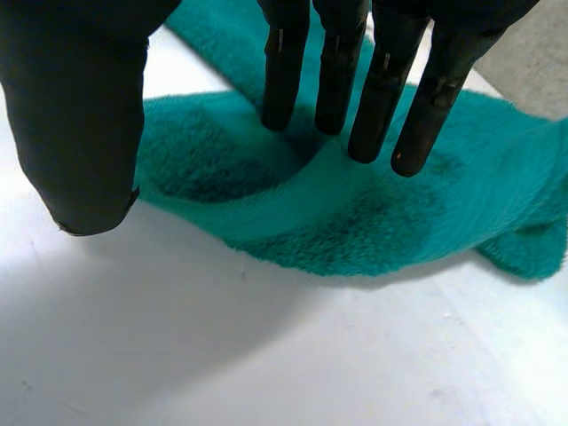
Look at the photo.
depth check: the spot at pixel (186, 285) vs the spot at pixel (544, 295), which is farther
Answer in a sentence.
It would be the spot at pixel (544, 295).

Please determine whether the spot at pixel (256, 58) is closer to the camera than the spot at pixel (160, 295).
no

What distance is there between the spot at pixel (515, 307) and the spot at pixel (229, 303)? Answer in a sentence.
It's about 176mm.

